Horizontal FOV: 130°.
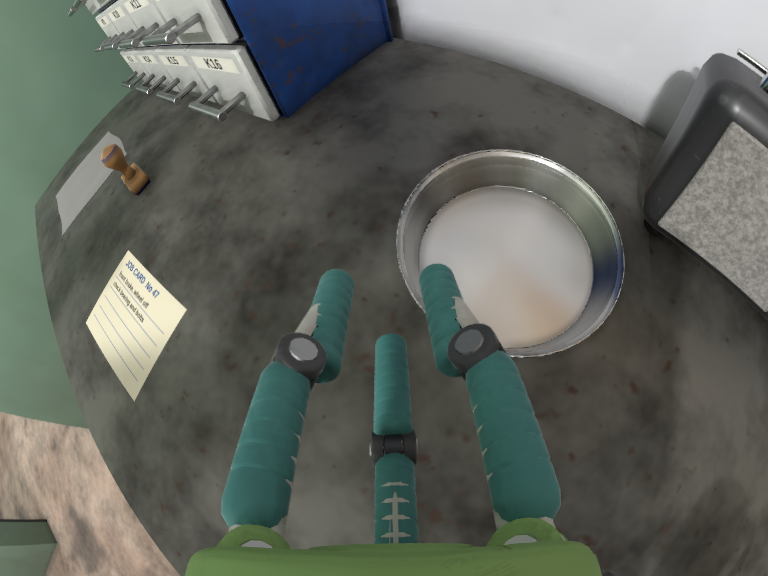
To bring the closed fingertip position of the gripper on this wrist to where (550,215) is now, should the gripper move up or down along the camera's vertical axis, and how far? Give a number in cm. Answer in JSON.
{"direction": "up", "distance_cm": 6.7}

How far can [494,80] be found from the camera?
1.046 ft

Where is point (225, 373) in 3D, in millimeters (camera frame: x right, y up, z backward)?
(-124, -67, -240)

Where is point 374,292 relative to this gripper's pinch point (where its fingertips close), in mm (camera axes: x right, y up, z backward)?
(-9, 10, -115)

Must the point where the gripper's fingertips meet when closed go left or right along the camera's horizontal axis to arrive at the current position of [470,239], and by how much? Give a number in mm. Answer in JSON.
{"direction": "right", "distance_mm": 60}

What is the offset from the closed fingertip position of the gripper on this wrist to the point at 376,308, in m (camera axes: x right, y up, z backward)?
(-0.007, -0.002, -0.110)

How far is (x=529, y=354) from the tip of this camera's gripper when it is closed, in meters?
0.090

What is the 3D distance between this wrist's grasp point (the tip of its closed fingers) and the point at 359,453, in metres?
0.121

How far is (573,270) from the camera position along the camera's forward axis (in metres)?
0.212

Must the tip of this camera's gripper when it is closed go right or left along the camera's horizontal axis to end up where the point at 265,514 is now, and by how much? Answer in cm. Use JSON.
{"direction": "left", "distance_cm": 2.4}

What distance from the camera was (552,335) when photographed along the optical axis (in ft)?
0.650

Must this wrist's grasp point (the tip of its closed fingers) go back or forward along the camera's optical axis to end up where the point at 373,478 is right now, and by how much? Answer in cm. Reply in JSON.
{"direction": "forward", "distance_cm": 6.5}

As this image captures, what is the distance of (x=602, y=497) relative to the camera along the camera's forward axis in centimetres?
16.0

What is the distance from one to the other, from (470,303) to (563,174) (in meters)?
0.118

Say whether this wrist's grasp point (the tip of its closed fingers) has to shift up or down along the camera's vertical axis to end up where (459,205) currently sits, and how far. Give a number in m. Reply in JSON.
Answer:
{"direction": "up", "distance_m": 0.075}

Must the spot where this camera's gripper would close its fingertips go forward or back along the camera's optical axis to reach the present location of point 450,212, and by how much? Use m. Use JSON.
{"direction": "forward", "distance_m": 0.116}

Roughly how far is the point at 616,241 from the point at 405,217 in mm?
143

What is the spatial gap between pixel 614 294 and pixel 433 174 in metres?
0.144

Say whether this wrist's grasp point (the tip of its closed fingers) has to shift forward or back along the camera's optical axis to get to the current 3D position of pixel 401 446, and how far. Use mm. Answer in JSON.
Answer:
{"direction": "back", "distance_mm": 21}

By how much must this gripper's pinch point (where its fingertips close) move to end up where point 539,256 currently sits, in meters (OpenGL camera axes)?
(0.107, 0.035, -0.091)
